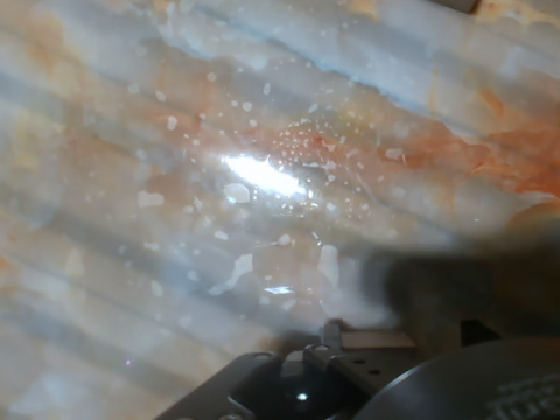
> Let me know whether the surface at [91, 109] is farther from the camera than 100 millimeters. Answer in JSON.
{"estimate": true}
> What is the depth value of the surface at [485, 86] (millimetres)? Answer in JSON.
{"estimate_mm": 233}
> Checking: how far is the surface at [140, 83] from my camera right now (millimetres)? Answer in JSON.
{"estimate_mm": 243}
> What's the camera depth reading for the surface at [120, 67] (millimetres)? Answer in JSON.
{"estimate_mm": 244}
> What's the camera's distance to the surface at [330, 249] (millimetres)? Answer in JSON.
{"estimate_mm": 235}
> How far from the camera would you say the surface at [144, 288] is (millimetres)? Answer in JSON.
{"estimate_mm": 240}
